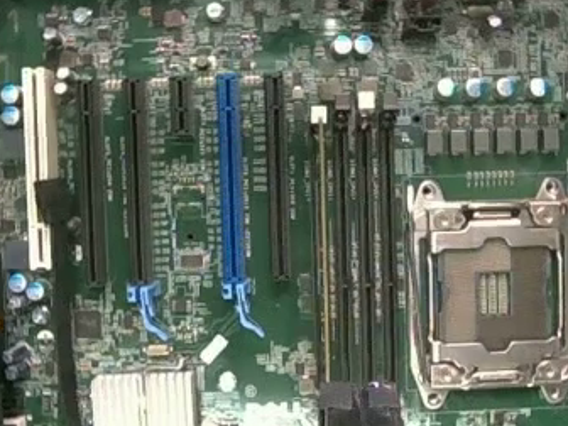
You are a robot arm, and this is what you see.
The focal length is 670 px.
Question: Give me the range from the camera to the green motherboard at (274, 244). In inches, please. Reply in plain English.
Answer: The camera is 11.5 inches from the green motherboard at (274, 244).

Question: Tell me the distance from the viewpoint to the spot at pixel (327, 205). In inches, please. Reply in plain English.
Answer: That's 11.7 inches.

Question: So how far away from us is the CPU socket at (492, 289) in this picture? In inches, please. Reply in plain English.
Answer: Somewhere near 11.7 inches.

